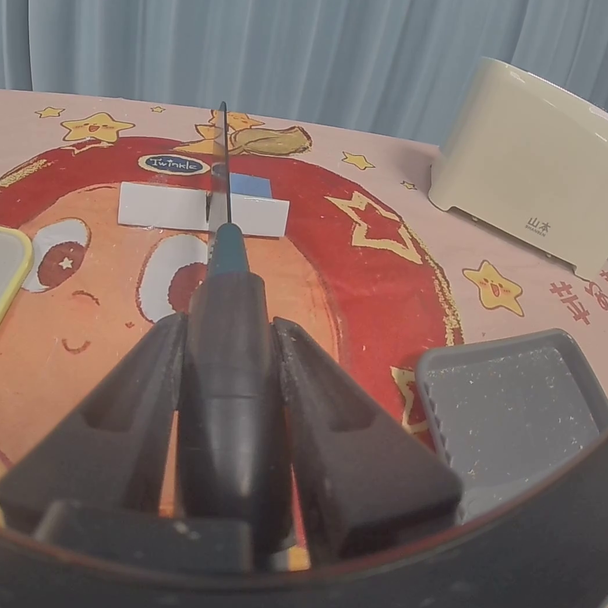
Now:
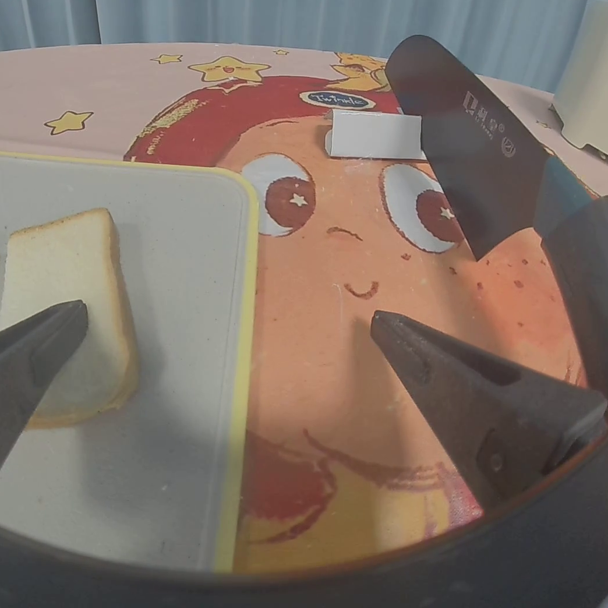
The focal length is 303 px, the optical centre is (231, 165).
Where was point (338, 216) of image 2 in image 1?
[91, 281]
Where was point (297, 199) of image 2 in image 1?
[65, 262]
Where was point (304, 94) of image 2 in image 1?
[144, 158]
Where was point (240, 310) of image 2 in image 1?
out of view
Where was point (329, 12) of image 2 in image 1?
[250, 60]
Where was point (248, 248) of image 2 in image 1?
[2, 299]
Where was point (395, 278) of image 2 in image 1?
[108, 341]
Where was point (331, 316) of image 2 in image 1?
[38, 361]
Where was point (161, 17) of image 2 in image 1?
[88, 54]
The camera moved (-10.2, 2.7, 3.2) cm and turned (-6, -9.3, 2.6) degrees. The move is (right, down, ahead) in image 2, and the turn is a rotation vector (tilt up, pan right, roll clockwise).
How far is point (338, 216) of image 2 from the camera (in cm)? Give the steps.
Match in image 1: (91, 281)
Lens distortion: too large to triangulate
Depth by eye ≈ 14.0 cm
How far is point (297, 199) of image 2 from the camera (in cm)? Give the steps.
Match in image 1: (65, 262)
Lens distortion: too large to triangulate
Depth by eye ≈ 15.0 cm
